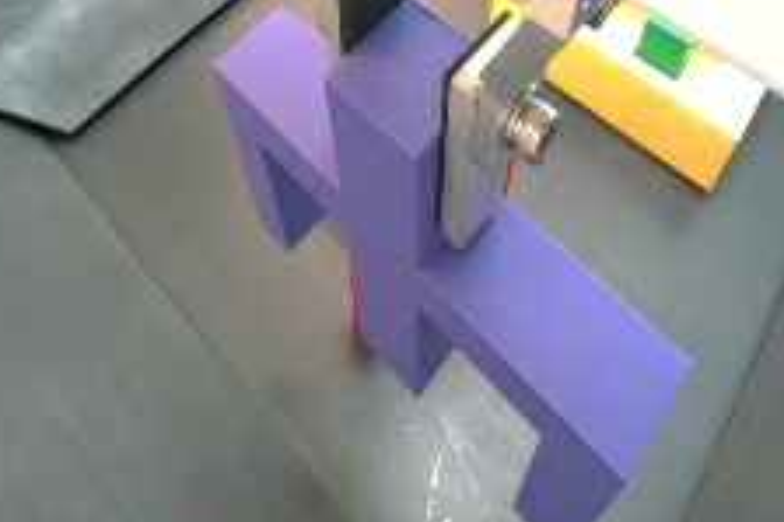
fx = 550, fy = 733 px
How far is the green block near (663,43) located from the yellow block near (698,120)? About 5.5 centimeters, straight-line.
